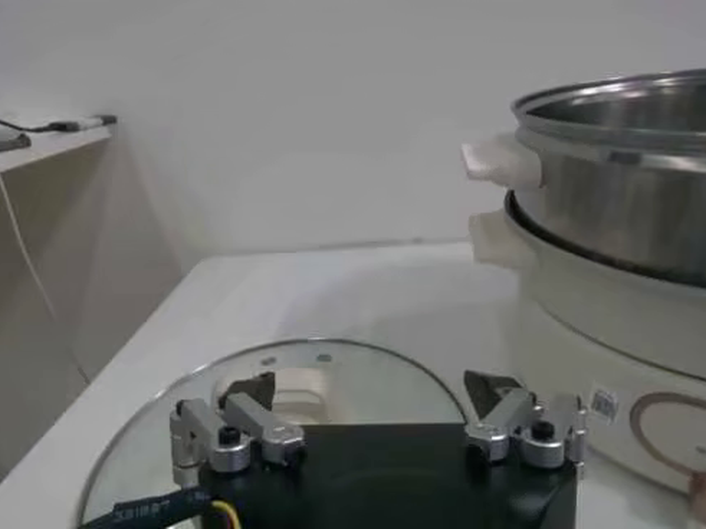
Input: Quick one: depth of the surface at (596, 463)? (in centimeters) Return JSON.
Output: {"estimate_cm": 31.8}
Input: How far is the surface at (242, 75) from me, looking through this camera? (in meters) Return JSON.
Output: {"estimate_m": 0.620}
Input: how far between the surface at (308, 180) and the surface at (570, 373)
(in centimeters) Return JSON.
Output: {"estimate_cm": 45.6}
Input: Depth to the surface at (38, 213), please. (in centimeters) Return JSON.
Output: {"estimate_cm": 72.3}
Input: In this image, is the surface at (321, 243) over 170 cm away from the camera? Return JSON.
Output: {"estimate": false}
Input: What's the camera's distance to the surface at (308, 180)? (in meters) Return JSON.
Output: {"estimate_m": 0.672}
